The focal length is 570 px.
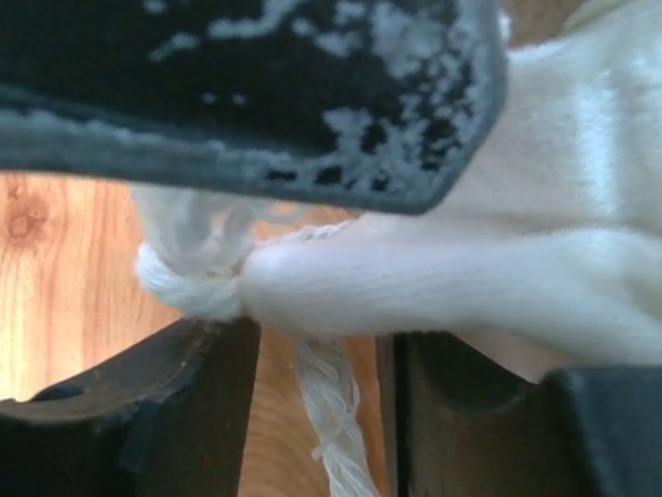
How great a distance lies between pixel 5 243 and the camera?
15.0 centimetres

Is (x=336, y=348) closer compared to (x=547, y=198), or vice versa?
(x=547, y=198)

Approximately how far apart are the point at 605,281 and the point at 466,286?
0.015 meters

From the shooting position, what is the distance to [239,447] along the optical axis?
0.410ft

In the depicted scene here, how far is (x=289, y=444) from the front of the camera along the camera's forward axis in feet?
0.497

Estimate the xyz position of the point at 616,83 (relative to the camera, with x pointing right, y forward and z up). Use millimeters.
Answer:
(29, 57, 17)

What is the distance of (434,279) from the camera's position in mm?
68

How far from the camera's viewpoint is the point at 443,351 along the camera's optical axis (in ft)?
0.304

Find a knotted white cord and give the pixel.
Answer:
[328,448]

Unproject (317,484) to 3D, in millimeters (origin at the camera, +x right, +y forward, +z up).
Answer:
(-3, 151, -61)

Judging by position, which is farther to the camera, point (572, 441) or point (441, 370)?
point (441, 370)

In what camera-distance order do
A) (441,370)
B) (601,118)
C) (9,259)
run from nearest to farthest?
(601,118)
(441,370)
(9,259)

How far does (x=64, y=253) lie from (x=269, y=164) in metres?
0.135

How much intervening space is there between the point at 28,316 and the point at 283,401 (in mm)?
69

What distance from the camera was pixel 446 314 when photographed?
6.9 cm

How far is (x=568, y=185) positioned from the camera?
0.062 m

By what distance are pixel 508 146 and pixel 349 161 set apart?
34 millimetres

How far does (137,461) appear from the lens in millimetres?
64
